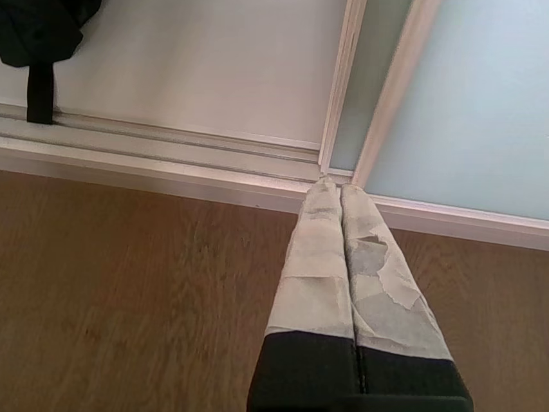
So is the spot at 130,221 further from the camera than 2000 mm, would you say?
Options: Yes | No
No
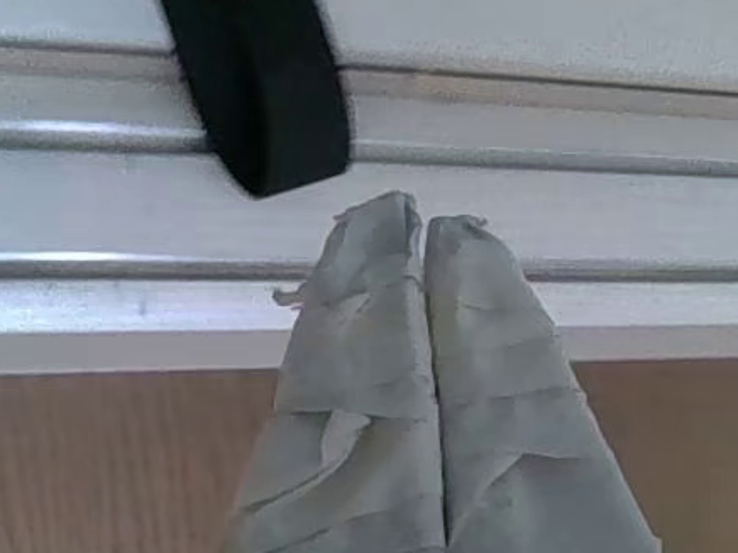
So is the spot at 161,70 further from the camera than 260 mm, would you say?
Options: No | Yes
Yes
